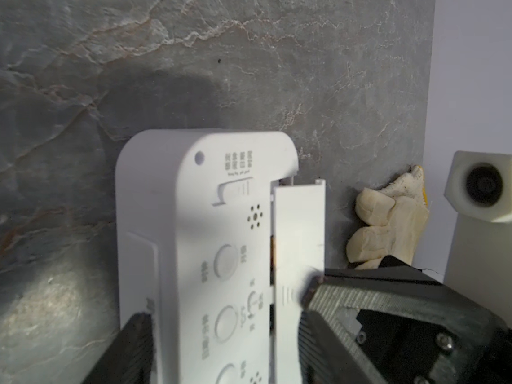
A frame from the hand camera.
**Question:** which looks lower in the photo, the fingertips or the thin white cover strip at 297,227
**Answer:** the fingertips

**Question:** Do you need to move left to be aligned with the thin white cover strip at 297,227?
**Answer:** nope

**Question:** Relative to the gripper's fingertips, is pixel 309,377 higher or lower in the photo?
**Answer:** lower

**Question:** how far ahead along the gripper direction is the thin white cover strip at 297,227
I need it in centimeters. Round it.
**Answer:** about 4 centimeters

